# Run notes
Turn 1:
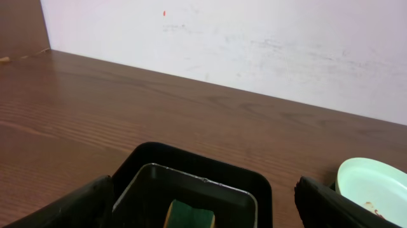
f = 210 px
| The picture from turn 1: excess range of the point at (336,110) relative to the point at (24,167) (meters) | 0.339 |
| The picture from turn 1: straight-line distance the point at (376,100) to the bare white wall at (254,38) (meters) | 0.398 |
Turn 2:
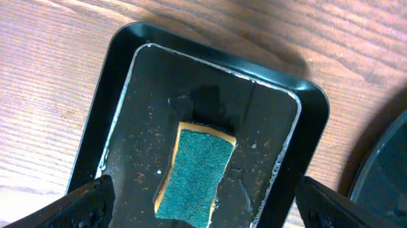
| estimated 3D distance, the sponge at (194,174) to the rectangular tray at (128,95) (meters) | 0.100 |
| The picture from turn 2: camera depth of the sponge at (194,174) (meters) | 0.187 |
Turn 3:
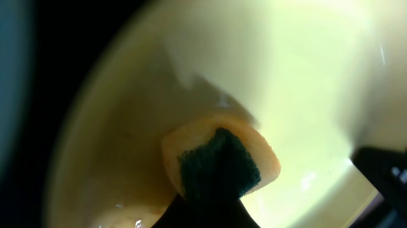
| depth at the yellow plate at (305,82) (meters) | 0.104 |
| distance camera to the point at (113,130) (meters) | 0.074 |
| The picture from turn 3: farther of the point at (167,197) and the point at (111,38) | point at (167,197) |
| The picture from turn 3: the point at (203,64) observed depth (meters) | 0.076 |
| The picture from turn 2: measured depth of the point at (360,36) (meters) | 0.203 |
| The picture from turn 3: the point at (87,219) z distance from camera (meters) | 0.082 |
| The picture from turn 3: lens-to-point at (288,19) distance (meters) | 0.083 |
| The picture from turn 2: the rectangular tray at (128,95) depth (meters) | 0.204 |
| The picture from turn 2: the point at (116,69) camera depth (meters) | 0.188 |
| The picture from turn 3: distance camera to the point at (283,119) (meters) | 0.109 |
